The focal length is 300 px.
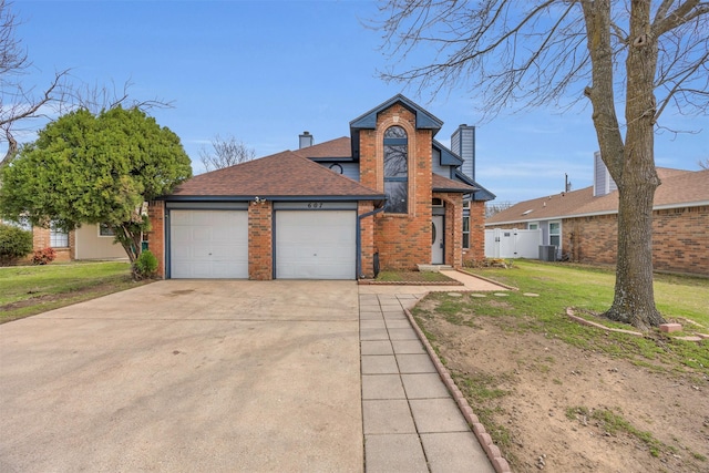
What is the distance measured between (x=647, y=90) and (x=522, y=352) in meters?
4.79

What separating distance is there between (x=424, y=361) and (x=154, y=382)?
3.17 m

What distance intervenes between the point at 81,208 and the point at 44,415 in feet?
22.1

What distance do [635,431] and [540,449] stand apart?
3.09ft

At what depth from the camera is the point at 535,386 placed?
3193 mm

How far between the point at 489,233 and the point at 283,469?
62.2ft

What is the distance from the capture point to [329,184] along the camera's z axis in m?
10.4

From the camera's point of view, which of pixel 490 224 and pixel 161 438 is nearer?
pixel 161 438

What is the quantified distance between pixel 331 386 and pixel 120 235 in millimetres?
9300

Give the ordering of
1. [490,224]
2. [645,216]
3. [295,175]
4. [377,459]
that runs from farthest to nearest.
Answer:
[490,224], [295,175], [645,216], [377,459]

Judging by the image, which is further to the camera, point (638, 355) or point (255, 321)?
point (255, 321)

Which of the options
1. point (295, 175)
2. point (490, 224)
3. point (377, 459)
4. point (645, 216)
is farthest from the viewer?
point (490, 224)

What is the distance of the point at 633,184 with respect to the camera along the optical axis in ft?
16.6

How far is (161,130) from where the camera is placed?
9.23 metres

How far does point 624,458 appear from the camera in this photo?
220cm

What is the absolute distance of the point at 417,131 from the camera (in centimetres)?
1184

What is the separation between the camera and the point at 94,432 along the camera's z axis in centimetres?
251

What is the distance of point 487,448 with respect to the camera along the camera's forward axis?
225 cm

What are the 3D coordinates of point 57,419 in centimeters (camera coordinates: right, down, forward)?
(-266, 164, 269)

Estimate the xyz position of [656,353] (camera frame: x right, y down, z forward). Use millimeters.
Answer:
(3957, 1539, 3930)

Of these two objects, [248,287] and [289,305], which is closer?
[289,305]

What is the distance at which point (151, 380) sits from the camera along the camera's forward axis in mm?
3381

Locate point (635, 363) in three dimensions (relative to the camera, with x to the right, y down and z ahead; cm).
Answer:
(343, 156, 367)
